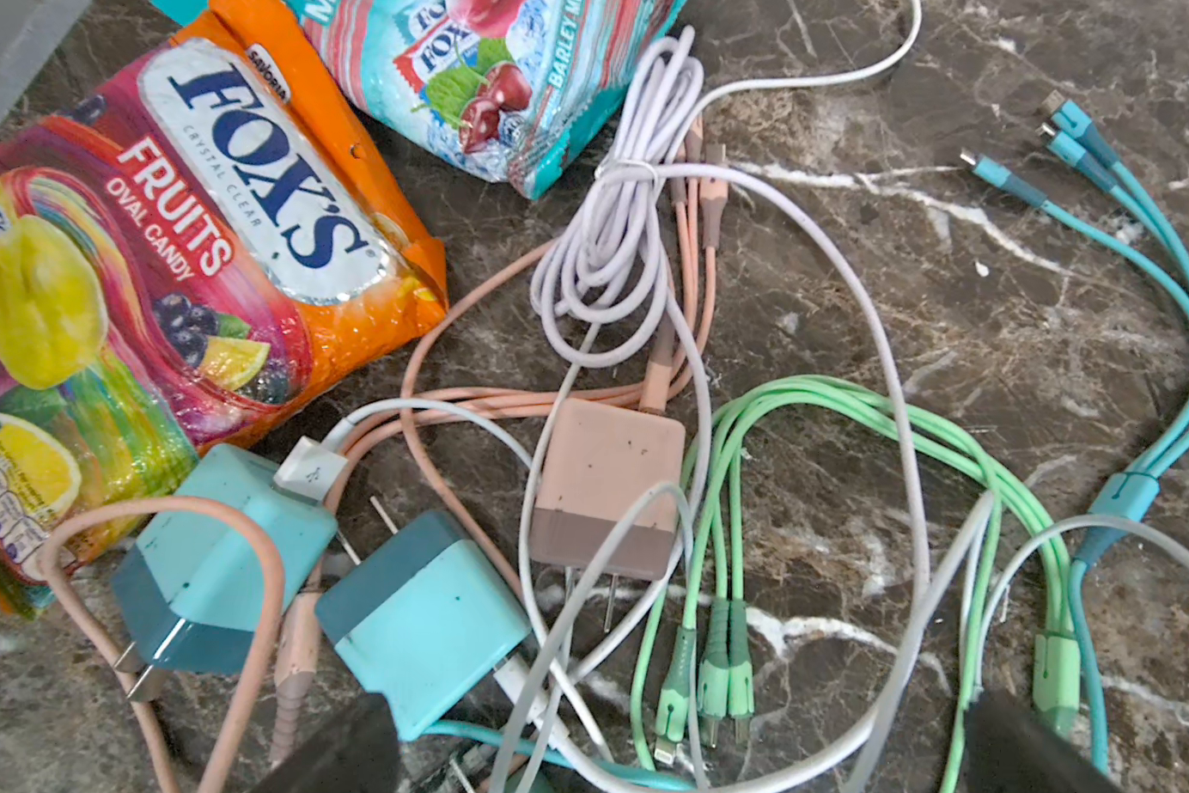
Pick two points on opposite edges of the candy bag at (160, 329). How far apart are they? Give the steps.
Physical size ≈ 10.9 cm
Edges: (20, 132), (243, 444)
Size in the image = sqrt((243 - 20)^2 + (444 - 132)^2) = 384 px
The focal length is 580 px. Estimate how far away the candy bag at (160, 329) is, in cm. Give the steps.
Depth = focal length * physical size / size in the image = 580 * 10.9 / 384 = 16.5 cm
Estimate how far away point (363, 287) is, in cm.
17.8
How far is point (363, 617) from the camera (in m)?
0.158
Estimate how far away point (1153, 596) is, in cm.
20.6
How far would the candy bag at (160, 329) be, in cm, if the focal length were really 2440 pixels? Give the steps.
Depth = focal length * physical size / size in the image = 2440 * 10.9 / 384 = 69.3 cm
